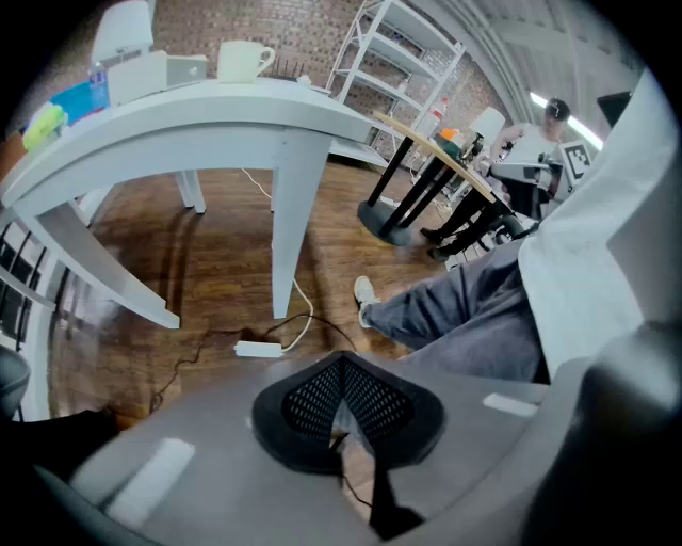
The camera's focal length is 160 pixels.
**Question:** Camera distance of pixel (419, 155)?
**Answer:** The depth is 2.65 m.

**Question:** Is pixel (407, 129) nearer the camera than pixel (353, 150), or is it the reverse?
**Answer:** Pixel (407, 129) is the nearer one.

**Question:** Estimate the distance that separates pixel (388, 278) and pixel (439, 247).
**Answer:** Around 0.89 m.

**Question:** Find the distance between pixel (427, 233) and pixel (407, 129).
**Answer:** About 1.21 m.

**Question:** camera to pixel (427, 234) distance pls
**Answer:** Maybe 1.64 m.

